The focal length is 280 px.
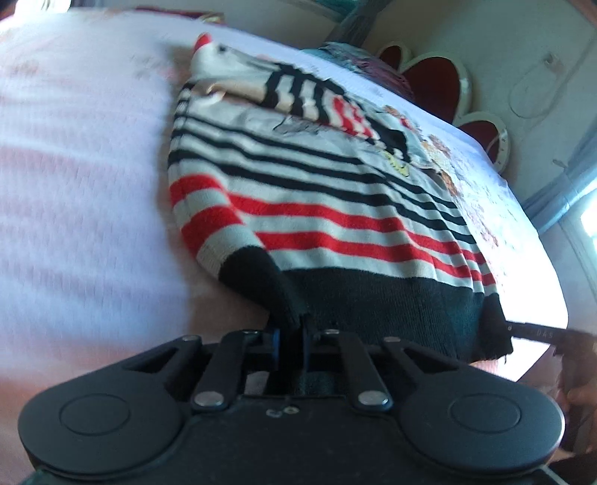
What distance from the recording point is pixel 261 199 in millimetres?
209

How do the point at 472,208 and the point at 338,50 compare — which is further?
the point at 338,50

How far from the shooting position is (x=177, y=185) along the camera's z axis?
0.173 metres

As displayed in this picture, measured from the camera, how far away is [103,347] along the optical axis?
0.351 ft

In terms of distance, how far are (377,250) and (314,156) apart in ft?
0.408

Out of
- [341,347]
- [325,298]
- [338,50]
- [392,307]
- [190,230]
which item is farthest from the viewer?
[338,50]

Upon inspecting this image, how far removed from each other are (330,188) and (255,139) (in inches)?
3.52

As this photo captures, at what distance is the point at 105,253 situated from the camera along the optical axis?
0.429 ft

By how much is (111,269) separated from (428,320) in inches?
9.42

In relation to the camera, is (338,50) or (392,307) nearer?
(392,307)

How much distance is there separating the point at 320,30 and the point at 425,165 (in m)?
1.896

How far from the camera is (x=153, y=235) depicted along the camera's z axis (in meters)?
0.151

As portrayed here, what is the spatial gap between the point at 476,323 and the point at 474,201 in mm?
391

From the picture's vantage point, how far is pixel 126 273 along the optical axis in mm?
132

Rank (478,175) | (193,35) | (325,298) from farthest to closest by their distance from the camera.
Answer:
(478,175), (193,35), (325,298)

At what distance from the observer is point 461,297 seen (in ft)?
0.867

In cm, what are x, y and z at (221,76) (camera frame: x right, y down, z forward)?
(-8.6, -21.6, 28.3)

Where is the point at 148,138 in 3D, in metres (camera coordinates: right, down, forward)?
(-0.117, -0.093, 0.192)

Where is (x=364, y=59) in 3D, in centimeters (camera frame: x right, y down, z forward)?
(35.8, -95.6, 110.0)

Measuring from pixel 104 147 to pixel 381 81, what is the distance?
4.387 ft

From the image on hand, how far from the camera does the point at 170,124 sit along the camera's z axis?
8.40 inches

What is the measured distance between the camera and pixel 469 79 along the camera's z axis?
3.724ft

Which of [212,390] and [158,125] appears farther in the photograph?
[158,125]
